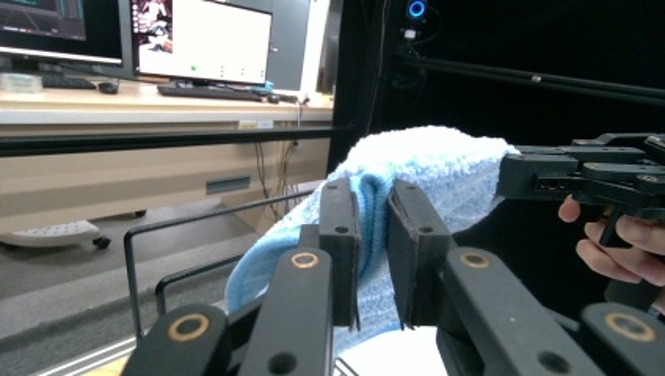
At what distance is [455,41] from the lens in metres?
1.302

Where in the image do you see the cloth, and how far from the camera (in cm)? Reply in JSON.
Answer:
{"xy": [424, 166], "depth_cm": 12.1}

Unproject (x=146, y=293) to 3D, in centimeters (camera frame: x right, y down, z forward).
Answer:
(-74.0, 41.9, 134.3)

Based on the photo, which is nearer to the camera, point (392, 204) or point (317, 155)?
point (392, 204)

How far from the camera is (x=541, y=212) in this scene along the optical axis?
3.480 feet

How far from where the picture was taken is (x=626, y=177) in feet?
0.566

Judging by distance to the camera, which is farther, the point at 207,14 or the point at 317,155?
the point at 317,155

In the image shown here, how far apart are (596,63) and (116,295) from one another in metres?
1.823

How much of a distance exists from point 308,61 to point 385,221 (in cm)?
428.5

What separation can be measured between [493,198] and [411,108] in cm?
135.2

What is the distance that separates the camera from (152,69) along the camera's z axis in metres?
1.462

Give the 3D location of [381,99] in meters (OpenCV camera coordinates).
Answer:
(0.207, -0.377, 1.444)

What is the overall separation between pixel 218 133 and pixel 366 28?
70.4 cm

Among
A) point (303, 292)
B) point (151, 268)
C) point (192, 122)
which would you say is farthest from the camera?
point (151, 268)

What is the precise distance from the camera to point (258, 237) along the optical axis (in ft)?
6.091

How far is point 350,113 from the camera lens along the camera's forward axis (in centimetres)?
144.3

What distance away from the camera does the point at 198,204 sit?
83.76 inches

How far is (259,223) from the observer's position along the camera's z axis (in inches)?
74.33
